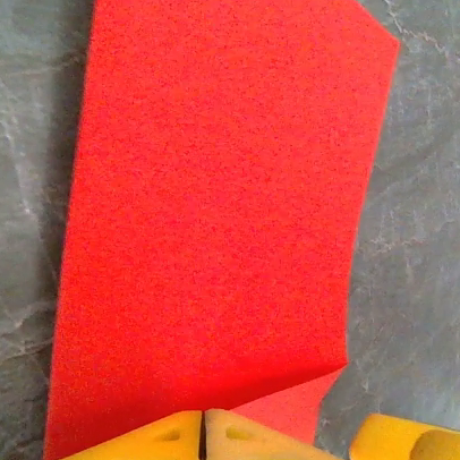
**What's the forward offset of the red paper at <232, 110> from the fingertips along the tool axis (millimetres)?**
Approx. 37 mm

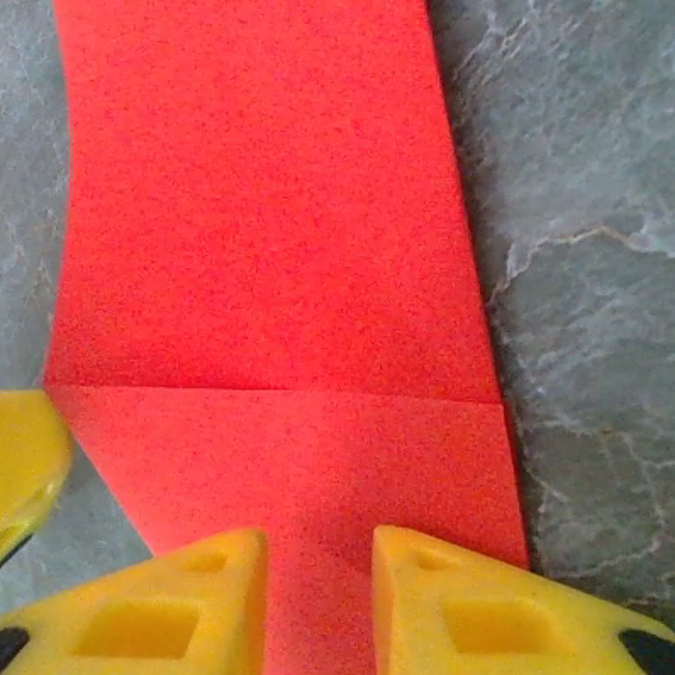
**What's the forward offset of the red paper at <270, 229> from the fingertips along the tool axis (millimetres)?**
Approx. 31 mm

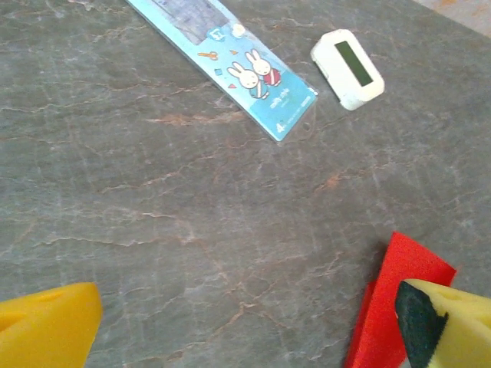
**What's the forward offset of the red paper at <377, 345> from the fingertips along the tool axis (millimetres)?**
Approx. 104 mm

